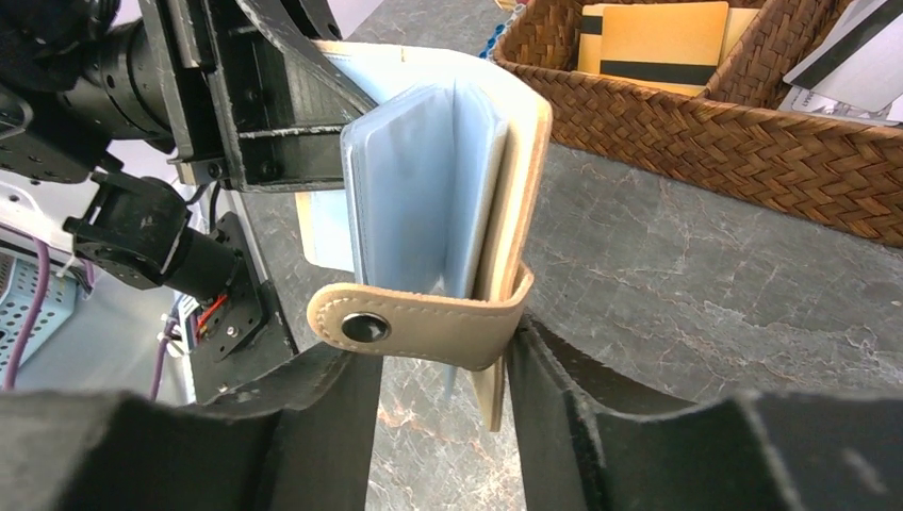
Question: Hey, is the card holder located at (371, 319) within 0.039 m of your fingertips right now? True or false?
Answer: False

